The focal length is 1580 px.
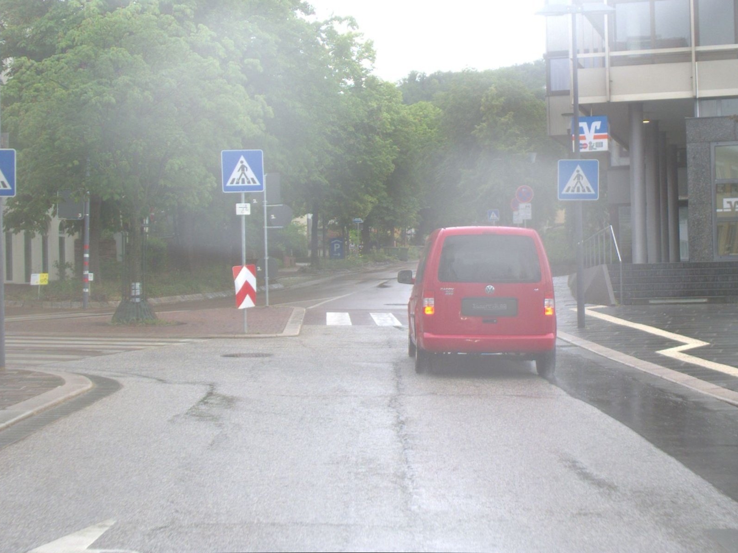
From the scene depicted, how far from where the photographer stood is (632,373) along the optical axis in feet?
65.3

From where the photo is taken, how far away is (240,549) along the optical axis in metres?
8.08

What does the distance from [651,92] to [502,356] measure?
29260 millimetres

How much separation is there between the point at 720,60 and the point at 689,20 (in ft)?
19.8

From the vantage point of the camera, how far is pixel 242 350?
24.1m

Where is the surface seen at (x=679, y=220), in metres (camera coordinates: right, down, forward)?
(11.02, -1.97, 56.27)

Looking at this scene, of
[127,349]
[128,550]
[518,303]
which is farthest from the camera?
[127,349]

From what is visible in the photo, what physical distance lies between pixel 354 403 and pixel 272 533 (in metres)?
7.17

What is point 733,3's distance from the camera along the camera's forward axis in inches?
1961

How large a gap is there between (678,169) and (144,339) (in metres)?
33.1

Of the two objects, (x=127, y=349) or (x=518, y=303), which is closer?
(x=518, y=303)

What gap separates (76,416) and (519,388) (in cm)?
553

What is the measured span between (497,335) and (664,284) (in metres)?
18.3

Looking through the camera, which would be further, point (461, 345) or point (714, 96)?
point (714, 96)

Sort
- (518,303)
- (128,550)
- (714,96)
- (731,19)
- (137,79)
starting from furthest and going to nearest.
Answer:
(731,19)
(714,96)
(137,79)
(518,303)
(128,550)

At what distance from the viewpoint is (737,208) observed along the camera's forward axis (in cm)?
4187

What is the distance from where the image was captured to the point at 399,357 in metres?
22.5

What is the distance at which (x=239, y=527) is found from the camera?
8.71m

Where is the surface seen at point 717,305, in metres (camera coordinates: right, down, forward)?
(7.63, 0.63, 34.82)

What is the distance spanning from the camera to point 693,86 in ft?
151

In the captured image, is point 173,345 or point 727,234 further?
point 727,234

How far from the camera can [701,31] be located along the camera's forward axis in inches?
2027

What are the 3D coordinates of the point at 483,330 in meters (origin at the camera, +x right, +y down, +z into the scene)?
(1.34, 0.62, 18.56)
